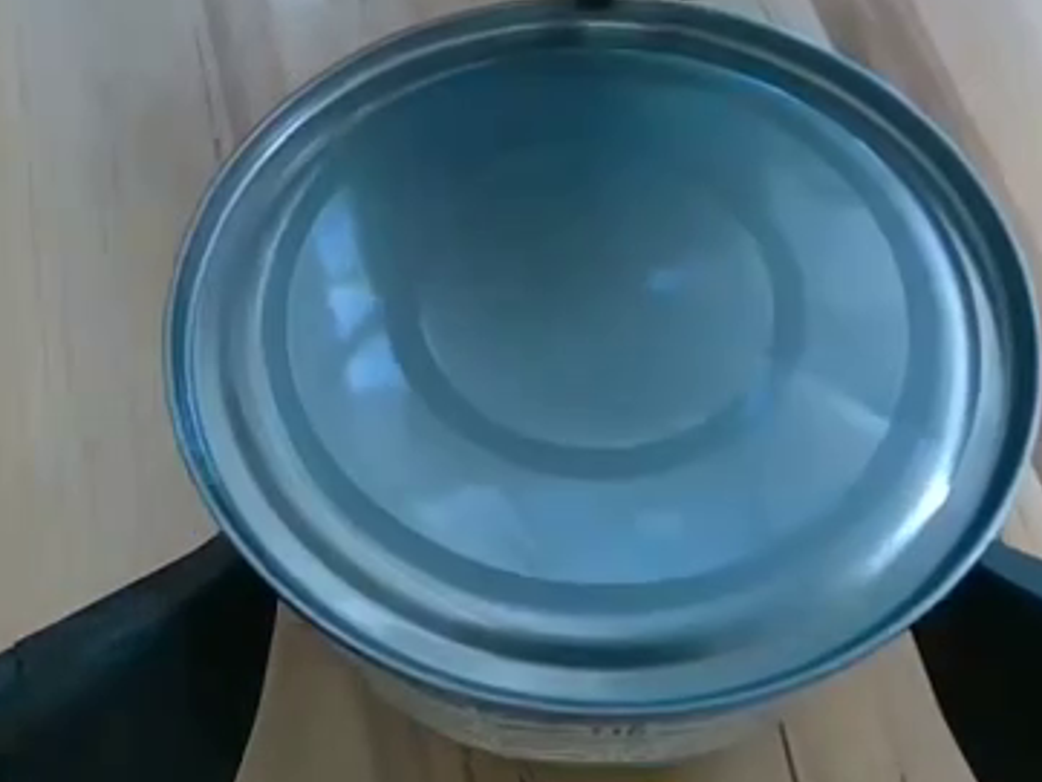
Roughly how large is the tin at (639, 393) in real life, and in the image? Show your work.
Actual size ≈ 7.9 cm
Edge pixels: (322, 76), (885, 639)
Size in pixels = √((885 − 322)² + (639 − 76)²) = 796 px
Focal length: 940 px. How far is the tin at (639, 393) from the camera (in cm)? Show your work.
Distance = focal length × actual size / size in pixels = 940 × 7.9 / 796 = 9.3 cm
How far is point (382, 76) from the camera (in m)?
0.10
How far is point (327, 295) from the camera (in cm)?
9.3
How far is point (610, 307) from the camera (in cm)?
9.3
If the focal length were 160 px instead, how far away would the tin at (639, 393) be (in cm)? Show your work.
Distance = focal length × actual size / size in pixels = 160 × 7.9 / 796 = 1.6 cm
